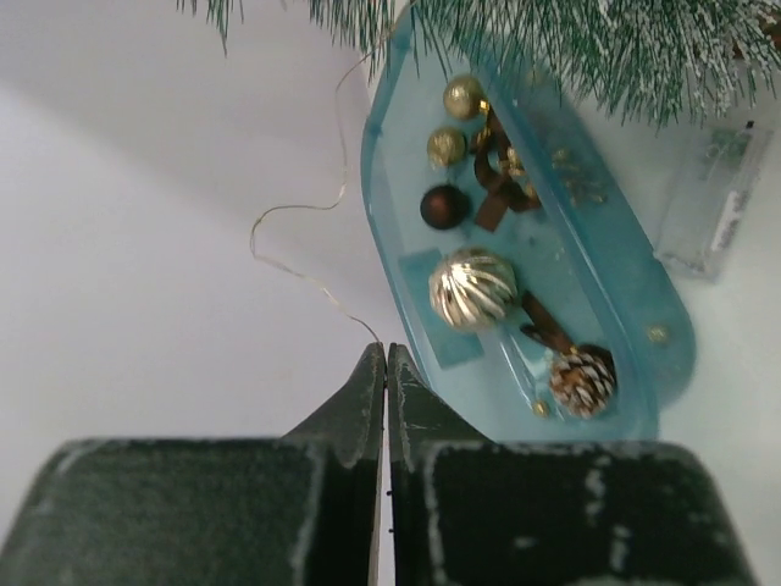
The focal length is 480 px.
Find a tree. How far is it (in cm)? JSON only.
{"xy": [594, 49], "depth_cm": 20.3}
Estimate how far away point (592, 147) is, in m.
0.322
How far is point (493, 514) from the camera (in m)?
0.031
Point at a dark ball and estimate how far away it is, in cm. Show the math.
Pixel: (446, 206)
Endpoints: (427, 223), (460, 190)
Size in the image = sqrt((460 - 427)^2 + (223 - 190)^2) = 47 px
Real size ≈ 4.5 cm
Depth = focal length * real size / size in the image = 480 * 4.5 / 47 = 46.0 cm
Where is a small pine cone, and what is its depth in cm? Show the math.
Pixel: (581, 377)
Endpoints: (567, 409), (594, 355)
Size in the image = sqrt((594 - 567)^2 + (409 - 355)^2) = 60 px
Real size ≈ 4.2 cm
Depth = focal length * real size / size in the image = 480 * 4.2 / 60 = 33.6 cm
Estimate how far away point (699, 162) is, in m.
0.258
